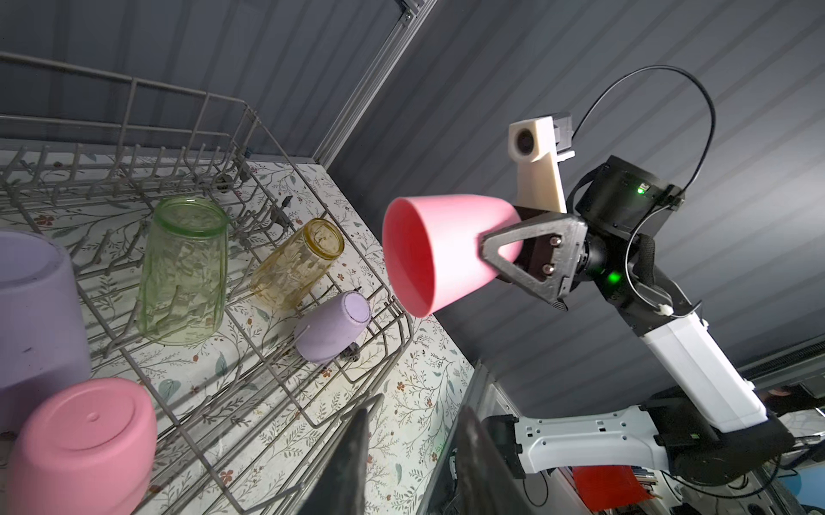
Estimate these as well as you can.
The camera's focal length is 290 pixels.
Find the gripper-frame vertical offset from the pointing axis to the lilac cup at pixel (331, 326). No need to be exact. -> Shift 17 centimeters down.
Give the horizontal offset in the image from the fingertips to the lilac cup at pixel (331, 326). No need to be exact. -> About 11 centimeters to the left, I think.
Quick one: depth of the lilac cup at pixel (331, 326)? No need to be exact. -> Approximately 39 centimeters.
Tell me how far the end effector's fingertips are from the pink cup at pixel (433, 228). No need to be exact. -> Looks like 12 centimeters.
